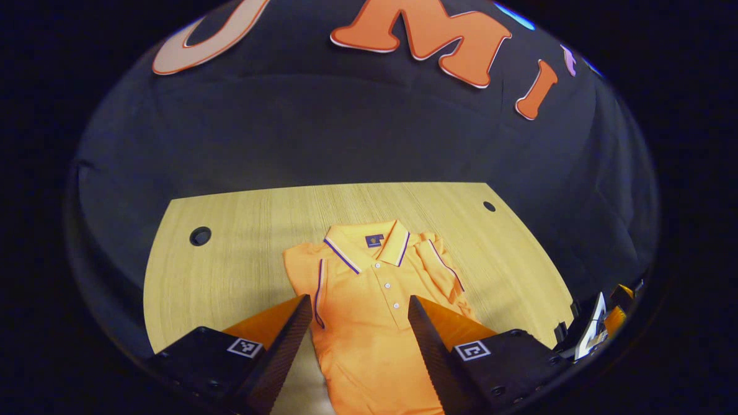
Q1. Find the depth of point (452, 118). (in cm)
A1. Around 42.0 centimeters.

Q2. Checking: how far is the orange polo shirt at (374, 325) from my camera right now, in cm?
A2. Around 26.9 centimeters.

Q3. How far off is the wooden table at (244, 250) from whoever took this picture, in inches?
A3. Around 12.8 inches.

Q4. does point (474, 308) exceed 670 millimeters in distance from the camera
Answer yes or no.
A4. No.

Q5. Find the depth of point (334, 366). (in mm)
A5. Around 200 millimeters.

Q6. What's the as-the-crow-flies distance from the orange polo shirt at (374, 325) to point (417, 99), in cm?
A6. Around 49.9 centimeters.

